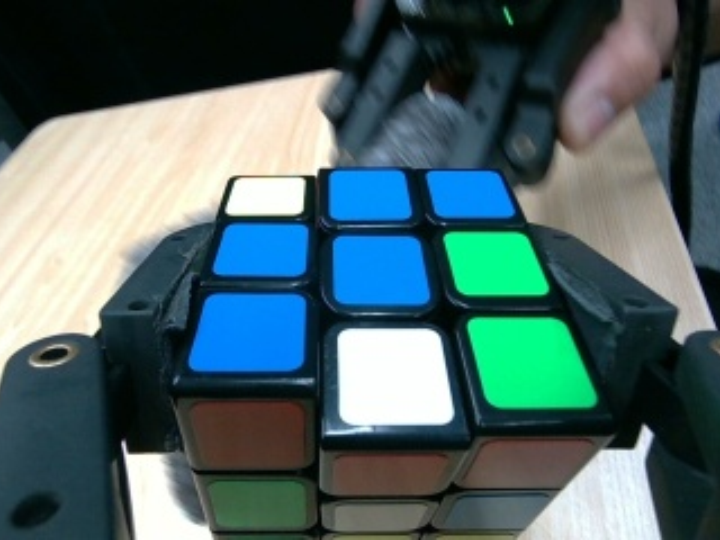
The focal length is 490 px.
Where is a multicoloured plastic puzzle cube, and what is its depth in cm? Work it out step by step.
Pixel: (390, 403)
Endpoints: (181, 353), (586, 353)
Size in the image = 586 - 181 = 405 px
Physical size ≈ 5.9 cm
Distance = focal length · physical size / size in the image = 490 · 5.9 / 405 = 7.1 cm
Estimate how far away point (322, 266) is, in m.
0.083
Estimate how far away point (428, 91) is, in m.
0.175
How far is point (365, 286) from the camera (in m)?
0.080
